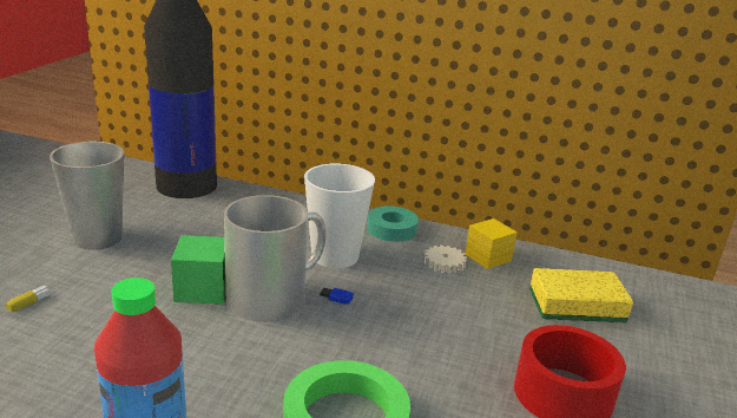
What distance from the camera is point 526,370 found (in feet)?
2.136

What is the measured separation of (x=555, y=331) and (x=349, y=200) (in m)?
0.271

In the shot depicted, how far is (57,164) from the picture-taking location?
2.633ft

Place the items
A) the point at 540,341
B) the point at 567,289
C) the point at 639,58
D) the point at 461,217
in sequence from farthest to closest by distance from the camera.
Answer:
1. the point at 461,217
2. the point at 639,58
3. the point at 567,289
4. the point at 540,341

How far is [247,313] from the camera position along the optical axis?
2.459 feet

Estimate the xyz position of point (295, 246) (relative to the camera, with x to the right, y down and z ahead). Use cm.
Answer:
(-7.6, 3.9, 72.8)

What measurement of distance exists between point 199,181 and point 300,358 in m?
0.395

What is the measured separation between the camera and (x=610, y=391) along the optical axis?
628mm

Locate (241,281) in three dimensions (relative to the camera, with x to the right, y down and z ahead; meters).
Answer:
(-0.134, 0.076, 0.735)

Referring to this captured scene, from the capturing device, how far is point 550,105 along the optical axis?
3.934 feet

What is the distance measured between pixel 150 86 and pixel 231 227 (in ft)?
1.101

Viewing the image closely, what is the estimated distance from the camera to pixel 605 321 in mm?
799

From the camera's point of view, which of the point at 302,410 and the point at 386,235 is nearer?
the point at 302,410

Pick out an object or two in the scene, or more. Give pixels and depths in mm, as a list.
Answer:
- sponge (580, 295): 790 mm
- gear (445, 259): 882 mm
- block (199, 269): 755 mm

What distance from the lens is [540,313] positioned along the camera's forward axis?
80.1 centimetres

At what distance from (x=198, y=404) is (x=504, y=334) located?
332mm

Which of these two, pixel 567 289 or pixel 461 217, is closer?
pixel 567 289

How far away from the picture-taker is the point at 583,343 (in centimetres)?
69.4
